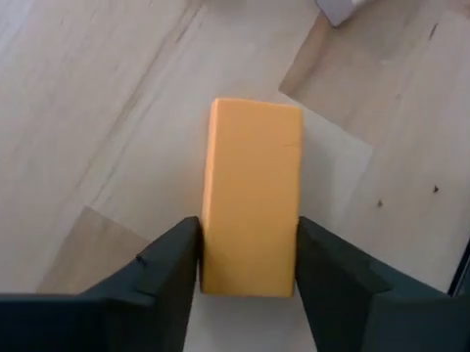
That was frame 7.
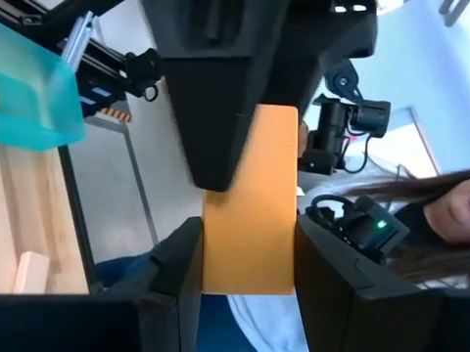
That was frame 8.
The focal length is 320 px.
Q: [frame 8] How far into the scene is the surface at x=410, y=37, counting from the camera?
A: 312.1cm
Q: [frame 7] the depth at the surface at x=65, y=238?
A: 8.9cm
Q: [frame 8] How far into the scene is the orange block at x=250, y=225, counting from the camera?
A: 10.2cm
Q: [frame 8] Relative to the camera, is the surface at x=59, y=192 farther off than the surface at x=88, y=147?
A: No
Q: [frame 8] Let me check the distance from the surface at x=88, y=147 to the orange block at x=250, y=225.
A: 184.4cm
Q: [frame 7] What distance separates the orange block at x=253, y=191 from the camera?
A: 9.3cm
